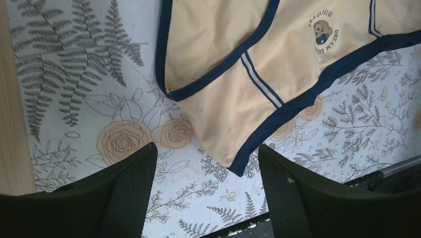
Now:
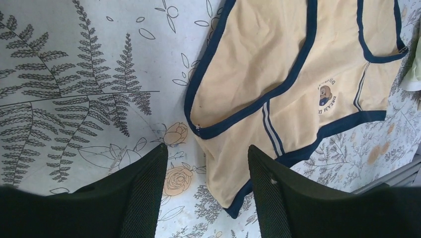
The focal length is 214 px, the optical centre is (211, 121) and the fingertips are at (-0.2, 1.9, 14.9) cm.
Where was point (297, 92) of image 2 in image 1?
[277, 35]
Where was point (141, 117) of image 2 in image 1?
[135, 68]
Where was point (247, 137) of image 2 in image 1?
[232, 92]
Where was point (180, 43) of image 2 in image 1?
out of view
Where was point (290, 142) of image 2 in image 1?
[286, 90]
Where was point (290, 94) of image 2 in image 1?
[268, 40]
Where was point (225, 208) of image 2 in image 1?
[227, 167]
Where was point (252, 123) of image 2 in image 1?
[233, 78]
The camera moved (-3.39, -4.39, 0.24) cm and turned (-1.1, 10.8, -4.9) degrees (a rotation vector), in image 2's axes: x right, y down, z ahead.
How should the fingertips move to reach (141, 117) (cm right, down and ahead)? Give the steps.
Match in image 1: (135, 68)
Lens distortion: small
Corrected for the turn = (135, 68) rotated by (1.1, -10.8, 4.9) degrees = (91, 50)
Parallax in y = 50 - 117 = -67 px
Pixels from centre = 50 - 121 = -71 px
Depth = (focal length * move down - pixels from centre * move ahead) / parallax = (214 * (-4.39) - (-71) * 0.24) / (-67) = (-939.46 - (-17.04)) / (-67) = -922.42 / (-67) = 13.8 cm
Right of the camera = (x - centre x) * depth / focal length = (141 - 211) * 13.8 / 214 = -4.5 cm
Down from the camera = (y - centre y) * depth / focal length = (117 - 121) * 13.8 / 214 = -0.3 cm
Offset = (right, down, depth) - fingertips = (-4.5, -0.3, 13.8) - (-0.2, 1.9, 14.9) = (-4.3, -2.2, -1.1) cm
Would the fingertips close on that exact spot? no
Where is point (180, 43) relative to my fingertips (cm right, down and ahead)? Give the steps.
Match in image 1: out of view, so can't triangulate
Estimated depth: about 13.5 cm
Right of the camera = (x - centre x) * depth / focal length = (180 - 211) * 13.5 / 214 = -2.0 cm
Down from the camera = (y - centre y) * depth / focal length = (43 - 121) * 13.5 / 214 = -4.9 cm
Offset = (right, down, depth) - fingertips = (-2.0, -4.9, 13.5) - (-0.2, 1.9, 14.9) = (-1.8, -6.8, -1.4) cm
Would the fingertips close on that exact spot? no
